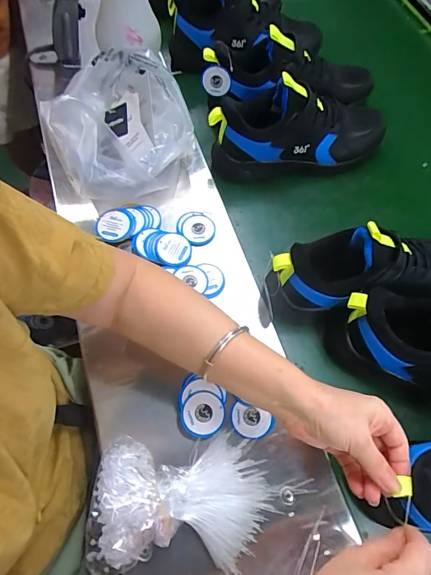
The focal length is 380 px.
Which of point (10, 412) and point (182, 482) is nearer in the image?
point (10, 412)

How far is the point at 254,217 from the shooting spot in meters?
0.593

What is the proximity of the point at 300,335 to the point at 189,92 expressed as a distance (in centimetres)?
47.8

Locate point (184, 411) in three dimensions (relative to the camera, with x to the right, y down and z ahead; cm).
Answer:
(-3.5, 13.9, 42.5)

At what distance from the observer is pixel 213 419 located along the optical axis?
420 mm

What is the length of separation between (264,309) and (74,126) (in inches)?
13.91

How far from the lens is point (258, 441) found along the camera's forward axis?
0.426m

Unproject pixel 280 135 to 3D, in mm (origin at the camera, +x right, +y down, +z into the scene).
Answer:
(95, -221, 552)

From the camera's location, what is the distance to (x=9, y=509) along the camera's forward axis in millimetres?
308

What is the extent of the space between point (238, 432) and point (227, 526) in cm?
9.1

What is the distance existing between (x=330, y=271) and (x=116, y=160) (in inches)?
12.74

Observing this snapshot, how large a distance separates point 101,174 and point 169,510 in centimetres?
41.1

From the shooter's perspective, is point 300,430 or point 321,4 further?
point 321,4

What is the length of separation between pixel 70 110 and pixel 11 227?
0.325 metres

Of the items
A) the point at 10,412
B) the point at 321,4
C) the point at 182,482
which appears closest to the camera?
the point at 10,412

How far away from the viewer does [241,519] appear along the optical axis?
0.374 metres

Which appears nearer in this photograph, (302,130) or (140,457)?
(140,457)

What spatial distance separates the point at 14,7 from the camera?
30.53 inches

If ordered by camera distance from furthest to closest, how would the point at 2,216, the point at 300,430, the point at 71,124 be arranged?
1. the point at 71,124
2. the point at 300,430
3. the point at 2,216

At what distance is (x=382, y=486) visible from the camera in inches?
13.10

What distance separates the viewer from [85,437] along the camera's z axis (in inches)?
18.90

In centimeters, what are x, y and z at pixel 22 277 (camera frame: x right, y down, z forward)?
(-13.7, -0.7, 26.9)

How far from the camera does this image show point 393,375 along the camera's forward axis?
45.7 cm
